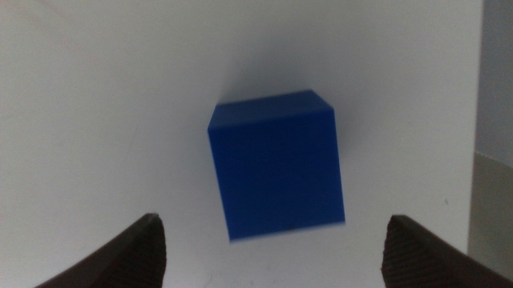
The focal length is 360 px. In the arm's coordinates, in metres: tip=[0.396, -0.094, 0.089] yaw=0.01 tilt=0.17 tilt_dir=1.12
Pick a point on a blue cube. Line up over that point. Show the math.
Blue cube: pixel (273, 133)
Where the gripper would land: (266, 216)
Gap right in the image ≈ 0.002 m
Gap up in the image ≈ 0.033 m
Image right, in the arm's axes = (cos(yaw), sin(yaw)) = (cos(0.01), sin(0.01)) = (1.000, 0.010)
Image up, in the arm's axes = (-sin(yaw), cos(yaw)) = (-0.010, 1.000)
Move = gap right × image right + gap up × image up = 0.002 × (1.000, 0.010) + 0.033 × (-0.010, 1.000) = (0.002, 0.033) m
Goal = tip + move = (0.396, -0.094) + (0.002, 0.033) = (0.398, -0.061) m
Distance to move = √(0.002² + 0.033²) = 0.033 m
Lined up to begin with (within 0.02 m)? 0.033 ≥ 0.02, so no
